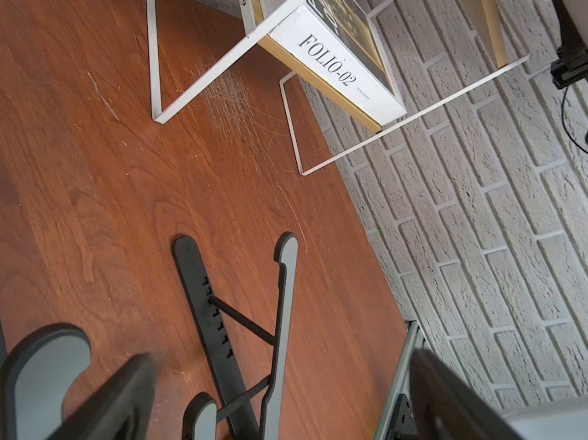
The lateral correction needed for the stand at (196, 418) is to the left.
In the gripper's forward direction, the gap from the tips to the stand at (196, 418) measures 51 millimetres.
